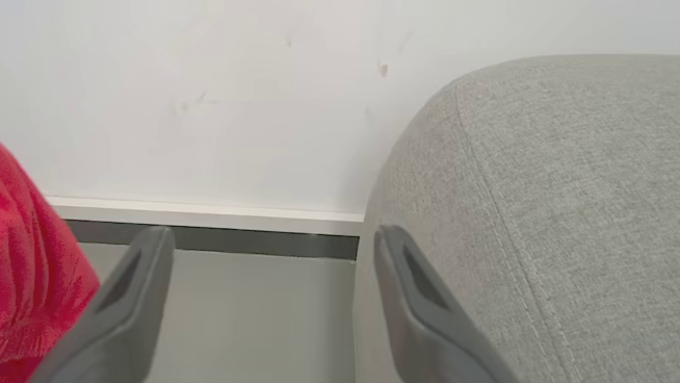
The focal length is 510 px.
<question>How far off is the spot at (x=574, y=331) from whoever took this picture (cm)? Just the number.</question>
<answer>17.8</answer>
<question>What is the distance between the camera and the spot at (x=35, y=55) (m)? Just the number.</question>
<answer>0.474</answer>
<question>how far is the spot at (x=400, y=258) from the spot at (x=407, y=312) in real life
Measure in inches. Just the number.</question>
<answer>0.6</answer>
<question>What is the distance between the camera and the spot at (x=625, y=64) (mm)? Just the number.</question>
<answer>311</answer>
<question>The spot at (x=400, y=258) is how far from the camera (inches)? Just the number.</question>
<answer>3.9</answer>
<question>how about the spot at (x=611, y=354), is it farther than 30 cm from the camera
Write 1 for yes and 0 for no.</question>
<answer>0</answer>
